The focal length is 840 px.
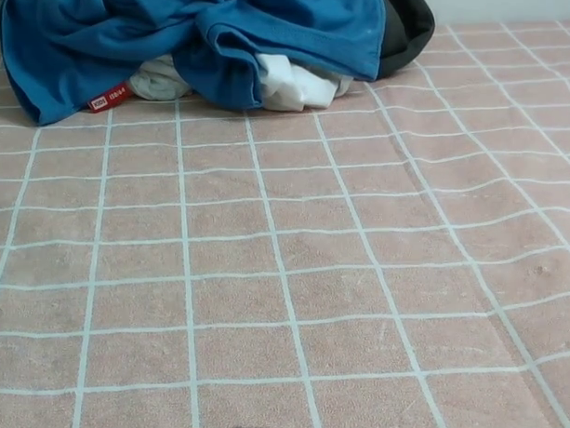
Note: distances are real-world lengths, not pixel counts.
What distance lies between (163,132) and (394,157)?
6.11 inches

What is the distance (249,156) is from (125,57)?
12.1 cm

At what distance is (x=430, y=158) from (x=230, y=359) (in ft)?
0.77

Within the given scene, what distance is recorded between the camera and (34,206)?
47.9cm

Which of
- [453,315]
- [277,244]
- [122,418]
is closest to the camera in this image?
[122,418]

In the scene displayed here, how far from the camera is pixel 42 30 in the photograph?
0.58 meters

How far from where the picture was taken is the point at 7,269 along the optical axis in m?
0.42

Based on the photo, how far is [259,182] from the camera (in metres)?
0.51

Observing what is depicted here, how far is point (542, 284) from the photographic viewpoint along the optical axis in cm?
42.6

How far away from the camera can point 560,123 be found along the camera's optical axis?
59.9 centimetres

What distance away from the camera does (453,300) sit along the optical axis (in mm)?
413

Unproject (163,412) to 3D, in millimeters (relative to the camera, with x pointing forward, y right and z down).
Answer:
(337, -49, 81)

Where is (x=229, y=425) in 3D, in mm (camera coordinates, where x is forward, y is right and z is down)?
(332, -22, 85)

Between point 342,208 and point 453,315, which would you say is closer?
point 453,315

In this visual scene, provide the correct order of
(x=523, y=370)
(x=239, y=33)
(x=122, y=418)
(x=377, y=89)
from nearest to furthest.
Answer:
1. (x=122, y=418)
2. (x=523, y=370)
3. (x=239, y=33)
4. (x=377, y=89)

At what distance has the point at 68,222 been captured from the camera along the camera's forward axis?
466mm

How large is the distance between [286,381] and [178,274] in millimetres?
96

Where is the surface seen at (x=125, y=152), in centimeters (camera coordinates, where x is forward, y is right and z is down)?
(54.6, -10.4, -4.1)

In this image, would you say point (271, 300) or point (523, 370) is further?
point (271, 300)

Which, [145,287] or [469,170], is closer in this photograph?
[145,287]

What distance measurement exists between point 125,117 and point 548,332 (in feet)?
1.09

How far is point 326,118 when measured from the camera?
59.8cm

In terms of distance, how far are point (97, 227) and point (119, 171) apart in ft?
0.23
